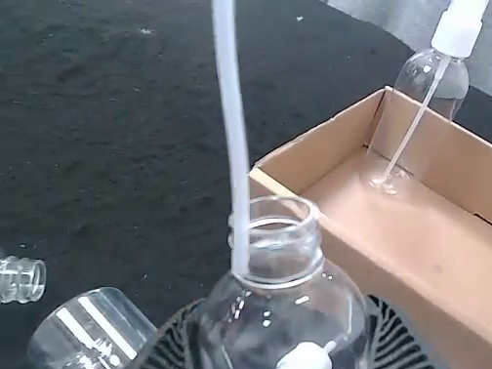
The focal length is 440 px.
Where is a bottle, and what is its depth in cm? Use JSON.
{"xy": [283, 339], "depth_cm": 10.2}
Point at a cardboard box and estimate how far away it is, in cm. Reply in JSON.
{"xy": [471, 254], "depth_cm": 29.6}
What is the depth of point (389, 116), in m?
0.283
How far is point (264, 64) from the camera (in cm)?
37.9
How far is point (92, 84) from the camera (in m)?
0.307
